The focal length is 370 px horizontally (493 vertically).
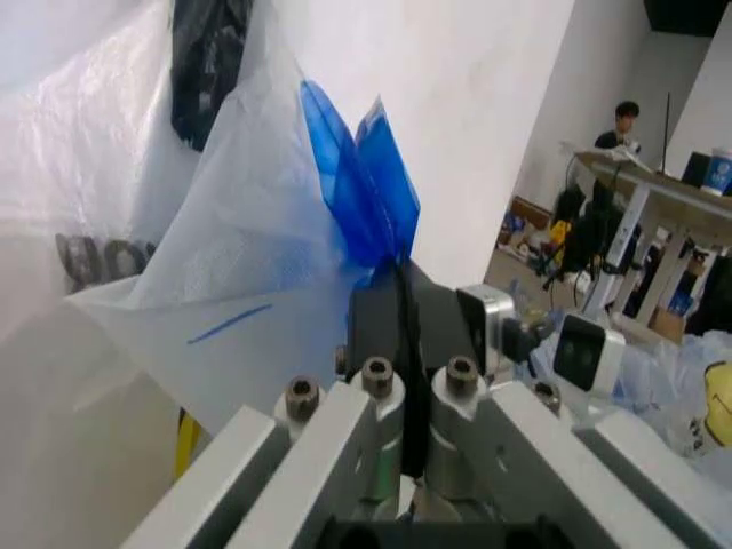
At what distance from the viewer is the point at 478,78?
0.442 metres

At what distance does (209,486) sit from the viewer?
0.064 metres

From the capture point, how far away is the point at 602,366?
0.286 metres

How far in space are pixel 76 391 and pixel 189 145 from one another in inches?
4.41

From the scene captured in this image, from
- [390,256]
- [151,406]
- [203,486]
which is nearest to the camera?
[203,486]

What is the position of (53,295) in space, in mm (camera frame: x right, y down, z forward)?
(-150, 6, 177)

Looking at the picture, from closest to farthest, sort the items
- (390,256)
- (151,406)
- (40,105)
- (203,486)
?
1. (203,486)
2. (390,256)
3. (40,105)
4. (151,406)

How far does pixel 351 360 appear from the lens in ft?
0.307

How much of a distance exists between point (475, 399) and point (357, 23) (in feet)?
0.944

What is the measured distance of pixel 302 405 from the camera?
0.086m

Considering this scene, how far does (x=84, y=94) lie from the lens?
178 millimetres

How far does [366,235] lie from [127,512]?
0.187 m

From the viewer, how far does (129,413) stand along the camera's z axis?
201 millimetres

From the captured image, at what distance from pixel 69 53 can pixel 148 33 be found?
0.129 feet

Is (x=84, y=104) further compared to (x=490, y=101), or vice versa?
(x=490, y=101)

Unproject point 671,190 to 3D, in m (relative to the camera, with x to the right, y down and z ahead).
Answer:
(1.133, -0.245, 1.360)

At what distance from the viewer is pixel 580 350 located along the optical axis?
29.8 centimetres

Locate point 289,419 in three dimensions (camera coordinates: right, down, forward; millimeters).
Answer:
(-18, 25, 87)

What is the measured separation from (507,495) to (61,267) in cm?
20.6

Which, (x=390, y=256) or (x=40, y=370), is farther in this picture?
(x=40, y=370)

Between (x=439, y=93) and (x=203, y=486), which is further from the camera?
(x=439, y=93)

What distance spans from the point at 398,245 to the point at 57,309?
0.167 m

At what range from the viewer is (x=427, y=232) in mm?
477
